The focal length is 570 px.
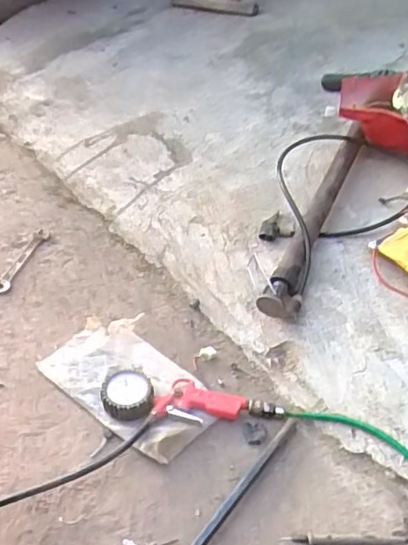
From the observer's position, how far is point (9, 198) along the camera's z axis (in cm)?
122.7

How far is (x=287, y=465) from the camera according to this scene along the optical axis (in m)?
0.745

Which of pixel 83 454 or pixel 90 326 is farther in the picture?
pixel 90 326

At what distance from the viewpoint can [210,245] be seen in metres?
1.057

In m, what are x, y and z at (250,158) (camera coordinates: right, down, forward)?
(0.099, -0.243, 1.245)

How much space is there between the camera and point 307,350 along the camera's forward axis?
86.0cm

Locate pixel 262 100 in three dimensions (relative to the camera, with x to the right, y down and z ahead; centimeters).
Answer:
(14.6, -43.3, 148.4)

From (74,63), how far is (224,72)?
0.470 metres

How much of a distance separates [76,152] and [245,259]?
0.588 meters

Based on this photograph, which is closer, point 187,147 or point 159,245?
point 159,245

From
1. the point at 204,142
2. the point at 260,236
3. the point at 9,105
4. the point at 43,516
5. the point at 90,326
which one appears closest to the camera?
the point at 43,516

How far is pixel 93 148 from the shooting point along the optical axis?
4.453ft

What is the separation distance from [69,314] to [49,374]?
132 mm

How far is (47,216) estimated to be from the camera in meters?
1.174

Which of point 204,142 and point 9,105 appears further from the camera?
point 9,105

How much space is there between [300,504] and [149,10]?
6.231 feet

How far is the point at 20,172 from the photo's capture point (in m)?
1.295

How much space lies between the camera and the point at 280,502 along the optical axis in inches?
27.71

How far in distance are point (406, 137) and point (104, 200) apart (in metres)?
0.599

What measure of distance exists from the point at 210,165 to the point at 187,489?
2.403 ft

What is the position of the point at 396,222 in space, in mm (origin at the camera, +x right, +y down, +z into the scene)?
(326, -84, 996)

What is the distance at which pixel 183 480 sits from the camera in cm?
72.2

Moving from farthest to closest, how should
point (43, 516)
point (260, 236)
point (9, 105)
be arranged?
point (9, 105) > point (260, 236) > point (43, 516)
